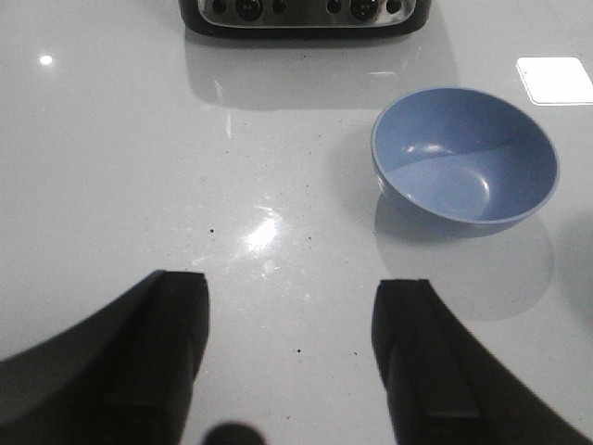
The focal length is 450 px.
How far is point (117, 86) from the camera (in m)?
0.463
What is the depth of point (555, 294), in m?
0.330
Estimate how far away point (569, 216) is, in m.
0.370
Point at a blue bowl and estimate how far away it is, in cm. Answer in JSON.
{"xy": [466, 164], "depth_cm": 39.3}
